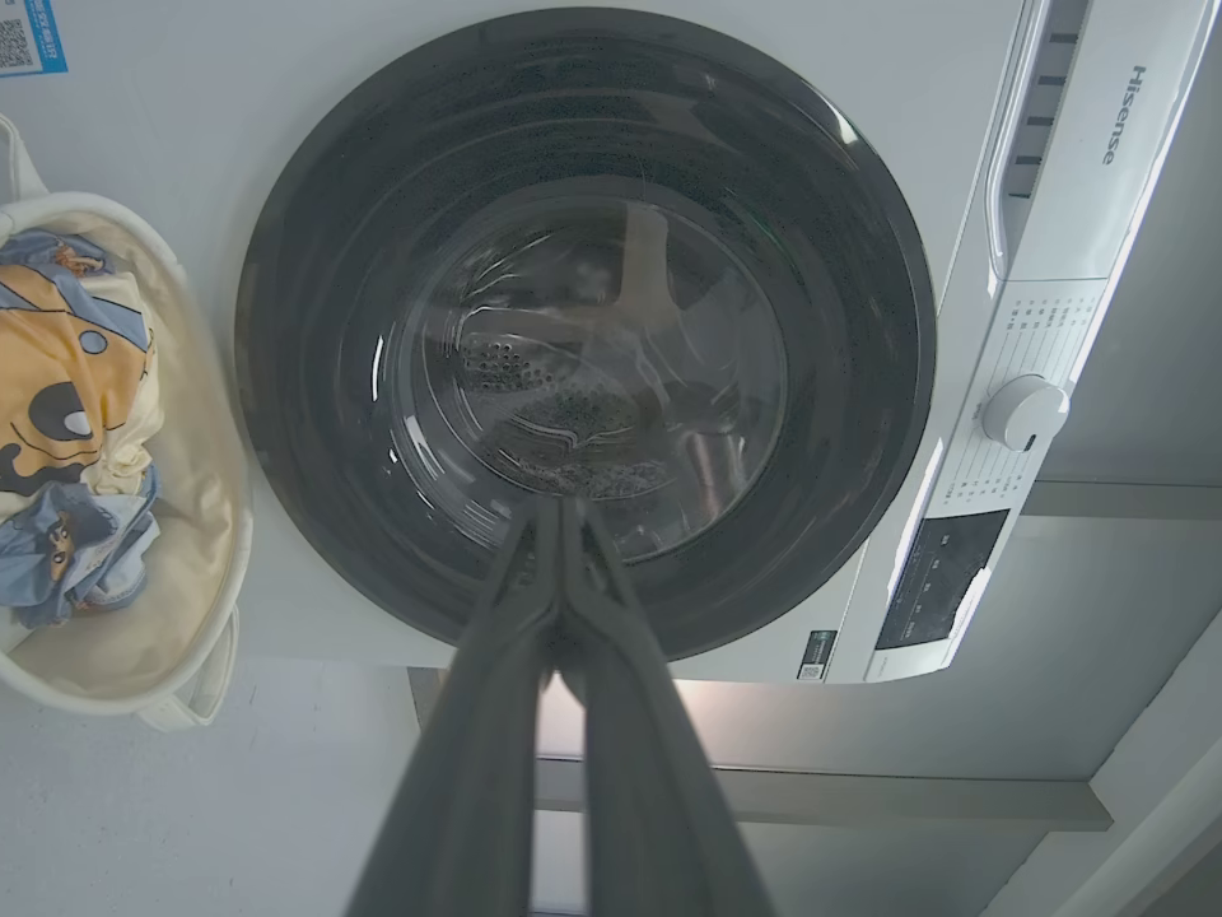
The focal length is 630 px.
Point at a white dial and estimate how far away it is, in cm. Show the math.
Pixel: (1025, 412)
Endpoints: (1004, 445), (1047, 380)
Size in the image = √((1047 - 1004)² + (445 - 380)²) = 78 px
Actual size ≈ 6.0 cm
Distance from the camera = focal length × actual size / size in the image = 630 × 6.0 / 78 = 48.5 cm
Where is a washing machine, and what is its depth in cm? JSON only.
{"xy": [668, 259], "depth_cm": 44.7}
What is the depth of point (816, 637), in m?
0.61
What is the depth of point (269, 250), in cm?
39.8
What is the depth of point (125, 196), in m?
0.42
